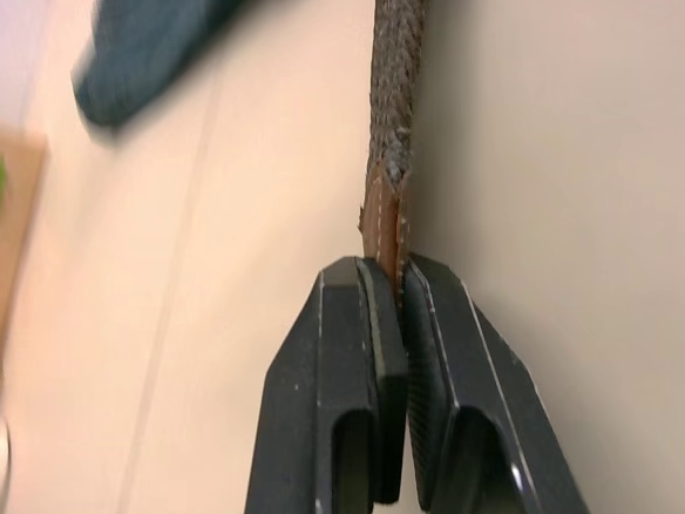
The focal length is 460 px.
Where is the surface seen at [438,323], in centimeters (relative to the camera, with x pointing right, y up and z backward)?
(1.4, -1.0, -6.7)

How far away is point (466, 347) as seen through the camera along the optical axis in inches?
2.52

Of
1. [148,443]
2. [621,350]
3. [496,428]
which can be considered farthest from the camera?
[148,443]

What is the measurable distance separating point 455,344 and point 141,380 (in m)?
0.189

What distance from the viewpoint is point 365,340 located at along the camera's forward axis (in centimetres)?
6.3

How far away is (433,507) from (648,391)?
4.0 centimetres

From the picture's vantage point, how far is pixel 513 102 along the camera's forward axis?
0.323 ft

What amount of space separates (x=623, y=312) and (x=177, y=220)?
0.624 ft

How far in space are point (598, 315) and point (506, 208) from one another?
0.090 feet

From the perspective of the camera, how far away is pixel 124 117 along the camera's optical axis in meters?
0.285

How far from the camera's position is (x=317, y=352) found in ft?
0.211

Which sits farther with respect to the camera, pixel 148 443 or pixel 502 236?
pixel 148 443

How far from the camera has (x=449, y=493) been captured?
0.064m

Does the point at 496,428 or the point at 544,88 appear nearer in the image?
the point at 496,428

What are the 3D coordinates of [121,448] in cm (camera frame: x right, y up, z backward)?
(-10.2, -8.8, -21.3)

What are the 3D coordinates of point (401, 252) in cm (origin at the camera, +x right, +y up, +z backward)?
(1.0, 0.1, -8.0)

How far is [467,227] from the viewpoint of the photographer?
0.100 m

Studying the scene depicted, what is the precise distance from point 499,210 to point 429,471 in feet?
0.180

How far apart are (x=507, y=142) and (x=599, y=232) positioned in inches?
1.07

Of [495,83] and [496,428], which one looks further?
[495,83]

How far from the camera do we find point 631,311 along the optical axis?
0.078 metres

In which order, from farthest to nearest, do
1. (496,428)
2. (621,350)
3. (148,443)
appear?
(148,443) > (621,350) > (496,428)

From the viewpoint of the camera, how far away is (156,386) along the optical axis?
0.659 ft
